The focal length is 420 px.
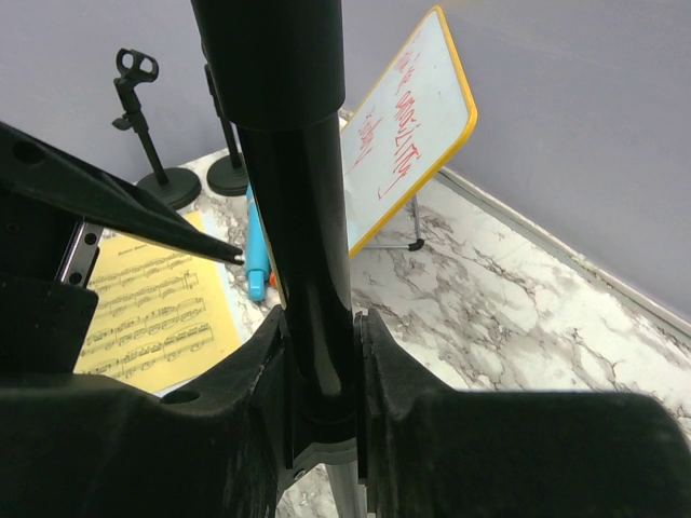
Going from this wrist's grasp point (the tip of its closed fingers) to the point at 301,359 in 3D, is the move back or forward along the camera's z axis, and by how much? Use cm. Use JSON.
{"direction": "back", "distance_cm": 3.5}

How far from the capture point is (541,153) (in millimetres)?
553

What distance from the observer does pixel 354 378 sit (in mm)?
121

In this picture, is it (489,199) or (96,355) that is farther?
(489,199)

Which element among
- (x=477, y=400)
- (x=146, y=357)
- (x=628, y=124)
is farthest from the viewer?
(x=146, y=357)

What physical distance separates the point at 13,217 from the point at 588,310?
0.546 m

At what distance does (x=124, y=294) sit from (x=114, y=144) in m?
0.325

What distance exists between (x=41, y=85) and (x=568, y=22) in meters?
0.722

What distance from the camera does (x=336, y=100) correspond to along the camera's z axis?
0.235 feet

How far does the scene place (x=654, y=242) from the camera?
1.579 feet

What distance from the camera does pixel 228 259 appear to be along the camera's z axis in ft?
0.548

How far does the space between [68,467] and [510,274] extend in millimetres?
567

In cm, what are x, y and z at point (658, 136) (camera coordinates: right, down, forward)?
(31.5, -12.8, 42.6)

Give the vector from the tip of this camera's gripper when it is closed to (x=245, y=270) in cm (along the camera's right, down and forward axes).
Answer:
(-12.8, -0.9, 40.1)

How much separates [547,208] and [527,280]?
0.118 m

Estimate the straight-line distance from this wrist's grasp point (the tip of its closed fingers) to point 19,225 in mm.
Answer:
140

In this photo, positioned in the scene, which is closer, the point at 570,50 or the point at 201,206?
the point at 570,50

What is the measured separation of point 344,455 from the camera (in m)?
0.129

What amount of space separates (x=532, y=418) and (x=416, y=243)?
56.7 cm

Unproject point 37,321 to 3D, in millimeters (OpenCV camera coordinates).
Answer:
(-135, 26, 181)

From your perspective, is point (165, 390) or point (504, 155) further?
point (504, 155)

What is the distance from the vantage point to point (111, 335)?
51.4 cm

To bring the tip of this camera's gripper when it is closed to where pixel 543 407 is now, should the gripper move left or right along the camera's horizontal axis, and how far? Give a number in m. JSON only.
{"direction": "right", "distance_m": 0.021}

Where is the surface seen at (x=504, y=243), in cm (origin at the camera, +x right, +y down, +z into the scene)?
(21.8, -2.6, 59.0)

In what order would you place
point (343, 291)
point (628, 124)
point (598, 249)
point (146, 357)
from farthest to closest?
point (598, 249)
point (146, 357)
point (628, 124)
point (343, 291)

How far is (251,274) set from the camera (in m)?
0.538

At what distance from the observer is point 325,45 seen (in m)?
0.065
